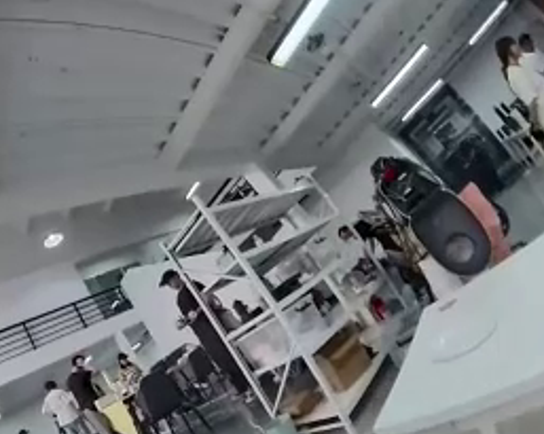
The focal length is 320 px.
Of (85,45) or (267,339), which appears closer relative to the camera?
(85,45)

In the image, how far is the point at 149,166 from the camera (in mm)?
3337

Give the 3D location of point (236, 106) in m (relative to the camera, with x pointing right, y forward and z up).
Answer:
(-0.366, 3.891, 1.303)

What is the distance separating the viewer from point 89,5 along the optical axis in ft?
5.532

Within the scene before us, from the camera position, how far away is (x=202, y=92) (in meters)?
3.080

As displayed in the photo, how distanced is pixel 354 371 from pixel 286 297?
917 millimetres

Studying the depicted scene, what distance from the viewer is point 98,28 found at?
185.6 centimetres

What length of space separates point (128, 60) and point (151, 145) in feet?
3.741

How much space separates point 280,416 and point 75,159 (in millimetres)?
2905

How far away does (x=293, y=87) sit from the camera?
4.518m

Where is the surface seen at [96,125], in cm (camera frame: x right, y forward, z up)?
(-141.7, 247.3, 85.2)

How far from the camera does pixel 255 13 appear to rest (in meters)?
2.648

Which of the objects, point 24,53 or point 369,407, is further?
point 369,407

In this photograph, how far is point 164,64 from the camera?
8.407 feet

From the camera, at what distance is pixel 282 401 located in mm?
2532

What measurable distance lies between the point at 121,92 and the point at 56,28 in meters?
0.846

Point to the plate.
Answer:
(464,335)
